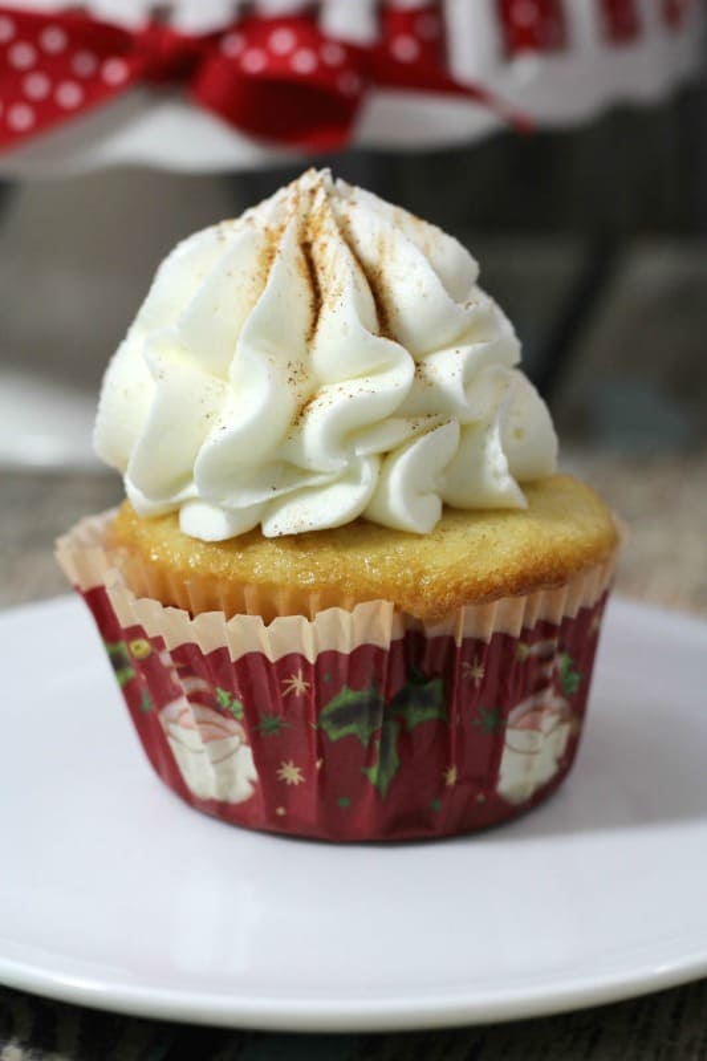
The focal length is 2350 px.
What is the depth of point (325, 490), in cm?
28.9
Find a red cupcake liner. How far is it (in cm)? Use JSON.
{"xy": [352, 704], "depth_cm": 28.9}
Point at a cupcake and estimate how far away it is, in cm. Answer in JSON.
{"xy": [338, 532], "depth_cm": 29.0}
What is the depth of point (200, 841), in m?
0.292
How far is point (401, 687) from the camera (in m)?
0.289
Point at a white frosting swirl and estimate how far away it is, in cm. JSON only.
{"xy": [321, 374], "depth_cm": 29.4}
